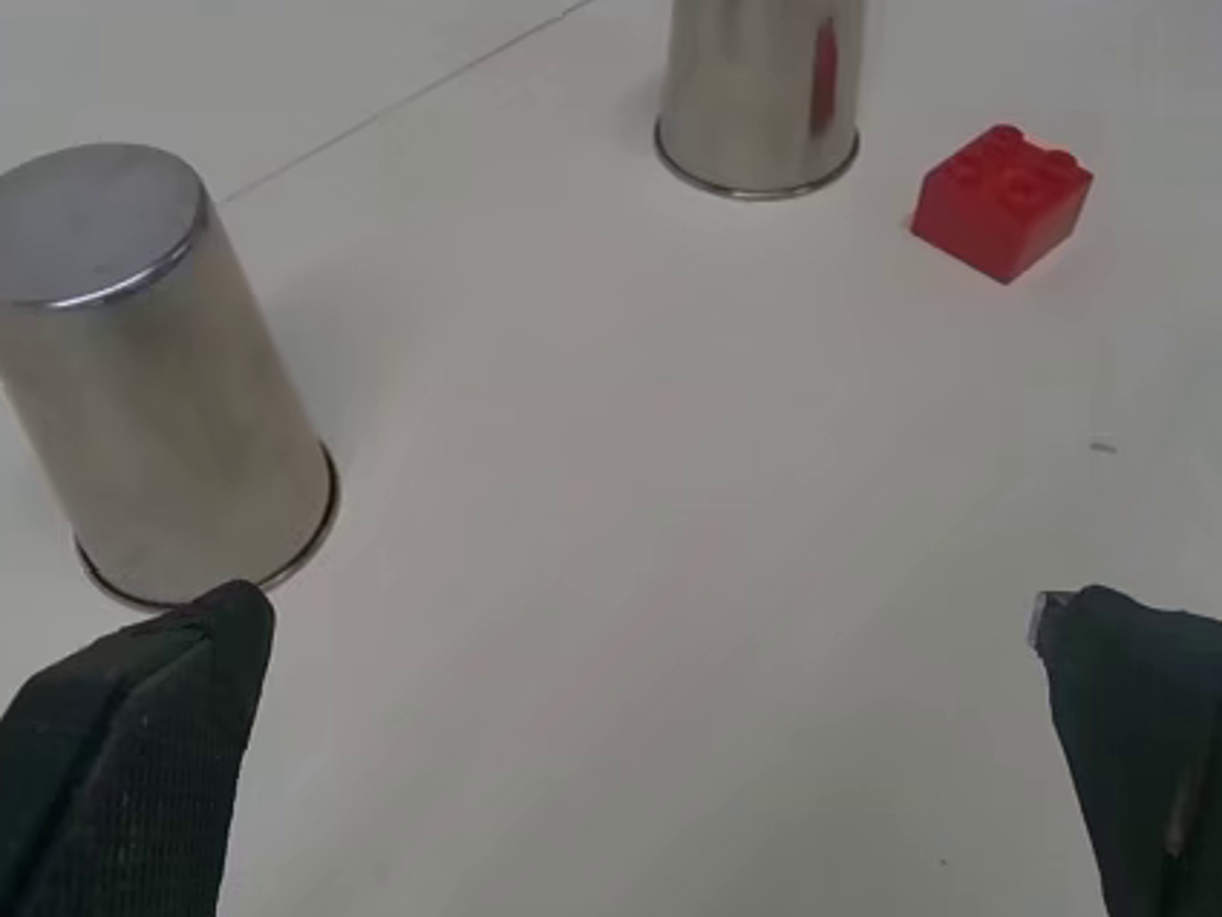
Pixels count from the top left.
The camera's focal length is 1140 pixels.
### Does the block measure less than 70 millimetres from side to side? (yes/no)
yes

### Find the distance between the block and the camera. (Unit: millimetres)
285 millimetres

